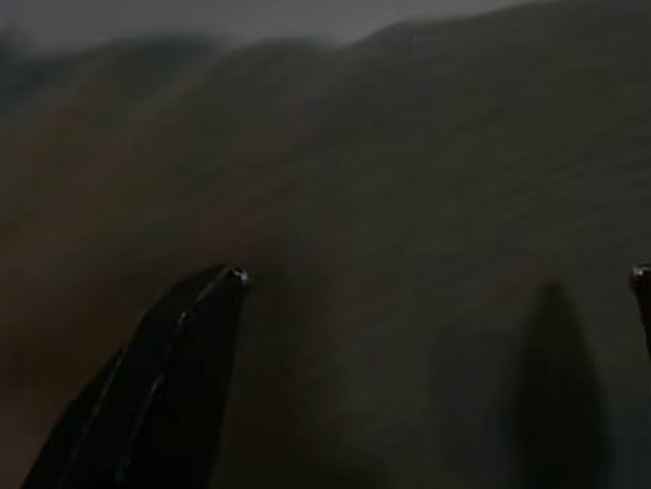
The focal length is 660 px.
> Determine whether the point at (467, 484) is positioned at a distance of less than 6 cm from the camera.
no
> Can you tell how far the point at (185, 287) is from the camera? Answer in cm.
10.1 cm
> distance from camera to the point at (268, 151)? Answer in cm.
15.4 cm
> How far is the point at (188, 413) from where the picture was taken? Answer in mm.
89 mm
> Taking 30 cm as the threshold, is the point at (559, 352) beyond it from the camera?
no
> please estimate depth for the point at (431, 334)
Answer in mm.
131 mm
